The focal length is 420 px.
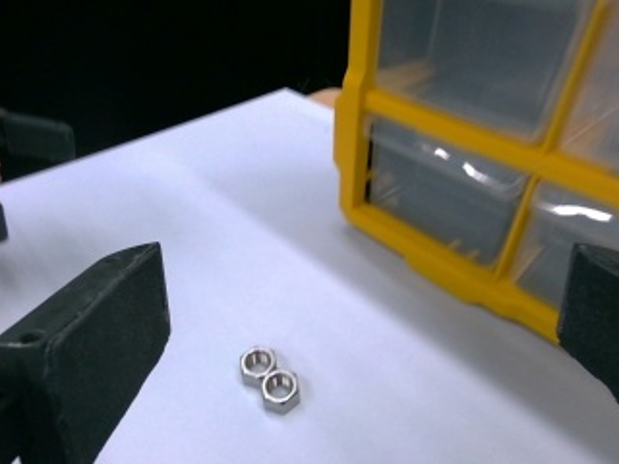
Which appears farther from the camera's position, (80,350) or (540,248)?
(540,248)

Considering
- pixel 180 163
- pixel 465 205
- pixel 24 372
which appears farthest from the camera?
pixel 180 163

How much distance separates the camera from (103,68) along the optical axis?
3.806ft

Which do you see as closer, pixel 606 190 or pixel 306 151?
pixel 606 190

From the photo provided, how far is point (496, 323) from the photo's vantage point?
0.909 feet

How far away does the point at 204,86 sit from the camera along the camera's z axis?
1.414 m

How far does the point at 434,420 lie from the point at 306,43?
1.573 meters

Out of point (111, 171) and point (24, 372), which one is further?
point (111, 171)

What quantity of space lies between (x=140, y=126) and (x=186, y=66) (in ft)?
0.787

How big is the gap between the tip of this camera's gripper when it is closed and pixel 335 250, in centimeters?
22.7

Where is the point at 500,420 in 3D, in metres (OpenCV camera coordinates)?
(0.105, 0.104, 0.226)

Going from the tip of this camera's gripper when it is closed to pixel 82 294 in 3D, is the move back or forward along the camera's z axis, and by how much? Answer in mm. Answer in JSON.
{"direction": "back", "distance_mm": 42}

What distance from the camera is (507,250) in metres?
0.256

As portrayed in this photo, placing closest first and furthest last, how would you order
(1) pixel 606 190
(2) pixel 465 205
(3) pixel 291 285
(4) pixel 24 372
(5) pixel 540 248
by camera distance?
(4) pixel 24 372 → (1) pixel 606 190 → (5) pixel 540 248 → (2) pixel 465 205 → (3) pixel 291 285

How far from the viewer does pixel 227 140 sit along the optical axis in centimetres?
48.8

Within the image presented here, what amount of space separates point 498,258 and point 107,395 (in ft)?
0.828

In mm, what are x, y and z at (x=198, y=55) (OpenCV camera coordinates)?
(-353, -565, 1349)

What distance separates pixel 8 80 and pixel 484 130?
3.859 ft

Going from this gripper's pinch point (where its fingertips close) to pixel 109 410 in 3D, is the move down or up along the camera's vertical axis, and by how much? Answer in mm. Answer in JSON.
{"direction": "down", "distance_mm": 23}

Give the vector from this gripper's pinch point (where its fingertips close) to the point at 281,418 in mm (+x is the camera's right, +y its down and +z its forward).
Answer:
(-28, 97, 121)

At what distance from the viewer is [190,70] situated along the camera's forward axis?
4.436 ft

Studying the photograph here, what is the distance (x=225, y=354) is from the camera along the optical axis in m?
0.266

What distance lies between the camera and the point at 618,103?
7.18 inches

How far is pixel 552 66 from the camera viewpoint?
7.60 inches

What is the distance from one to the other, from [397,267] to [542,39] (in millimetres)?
180

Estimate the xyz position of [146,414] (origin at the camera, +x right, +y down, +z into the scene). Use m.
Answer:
(-0.091, 0.102, 0.237)

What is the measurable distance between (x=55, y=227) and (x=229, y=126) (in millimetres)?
227
